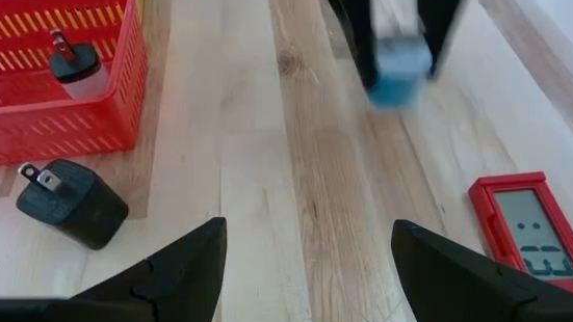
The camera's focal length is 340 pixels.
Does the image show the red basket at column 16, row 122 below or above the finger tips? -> In the image, the red basket at column 16, row 122 is above the finger tips.
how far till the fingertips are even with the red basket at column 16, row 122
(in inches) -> About 4 in, forward only.
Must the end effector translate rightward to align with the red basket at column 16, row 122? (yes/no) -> no
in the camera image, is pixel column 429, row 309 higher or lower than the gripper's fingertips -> In the camera image, pixel column 429, row 309 appears lower than the gripper's fingertips.
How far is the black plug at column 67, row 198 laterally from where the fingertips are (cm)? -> My estimate is 11 cm left.
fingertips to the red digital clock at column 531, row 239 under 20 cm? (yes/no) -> yes
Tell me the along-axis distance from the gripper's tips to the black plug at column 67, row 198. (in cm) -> 5 cm forward.
